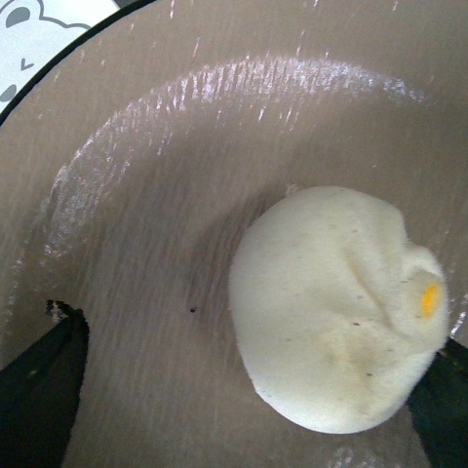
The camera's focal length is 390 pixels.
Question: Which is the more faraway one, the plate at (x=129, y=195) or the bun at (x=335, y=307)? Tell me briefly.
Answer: That would be the plate.

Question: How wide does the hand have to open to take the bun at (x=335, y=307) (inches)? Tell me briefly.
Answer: Probably around 1.9 inches.

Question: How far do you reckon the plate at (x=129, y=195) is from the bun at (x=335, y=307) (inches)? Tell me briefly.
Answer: Looks like 3.7 inches.

